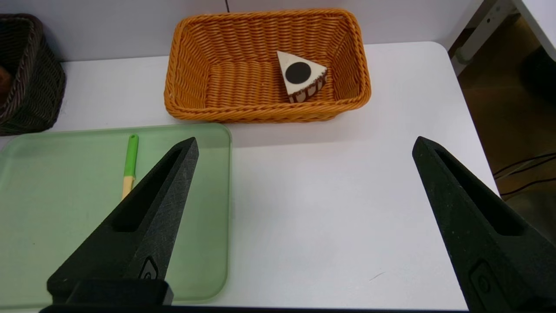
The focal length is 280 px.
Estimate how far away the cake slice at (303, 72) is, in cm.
43.9
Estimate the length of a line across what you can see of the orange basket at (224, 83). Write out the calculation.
True size ≈ 29.7 cm
Opposite edges: (167, 72), (366, 62)
Apparent size = √((366 - 167)² + (72 - 62)²) = 199 px
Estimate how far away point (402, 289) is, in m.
0.370
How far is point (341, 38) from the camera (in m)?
0.475
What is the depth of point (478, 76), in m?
1.438
